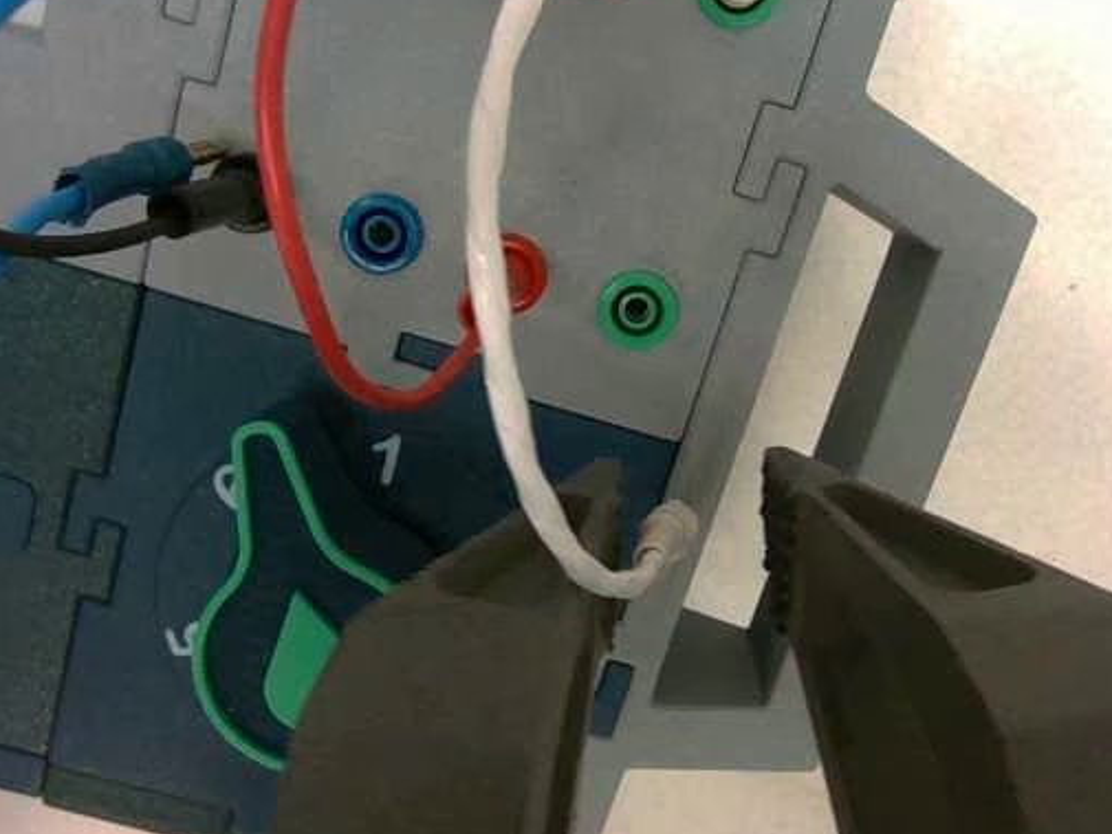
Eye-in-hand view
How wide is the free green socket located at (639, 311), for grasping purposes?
1.4 centimetres.
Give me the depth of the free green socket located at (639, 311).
16.4 centimetres.
